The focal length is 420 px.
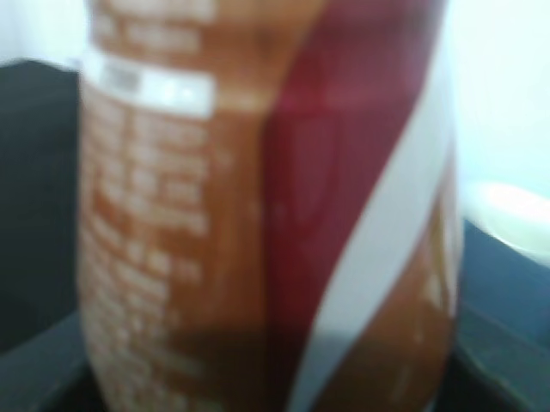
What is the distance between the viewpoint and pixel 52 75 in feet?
1.729

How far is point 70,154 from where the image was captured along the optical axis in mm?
385

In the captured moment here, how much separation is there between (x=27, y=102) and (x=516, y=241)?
49.3 centimetres

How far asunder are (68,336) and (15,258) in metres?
0.250

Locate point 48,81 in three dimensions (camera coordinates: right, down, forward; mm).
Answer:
(-274, -131, 511)

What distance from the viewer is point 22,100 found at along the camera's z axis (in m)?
0.464

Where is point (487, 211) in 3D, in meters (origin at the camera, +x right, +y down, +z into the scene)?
(0.172, 0.017, 0.347)

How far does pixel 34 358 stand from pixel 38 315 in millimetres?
210

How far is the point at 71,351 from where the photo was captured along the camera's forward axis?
0.218 feet

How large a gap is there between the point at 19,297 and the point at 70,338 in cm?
22.3

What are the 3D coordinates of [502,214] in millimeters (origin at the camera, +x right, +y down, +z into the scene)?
(183, 19, 345)

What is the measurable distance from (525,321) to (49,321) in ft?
0.921

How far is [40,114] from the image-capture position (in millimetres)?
441

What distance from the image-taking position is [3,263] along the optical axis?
0.898 feet

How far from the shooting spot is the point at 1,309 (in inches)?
9.62

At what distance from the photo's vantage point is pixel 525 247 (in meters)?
0.314

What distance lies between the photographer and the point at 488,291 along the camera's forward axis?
0.275 meters

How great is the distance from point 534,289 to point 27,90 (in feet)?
1.747
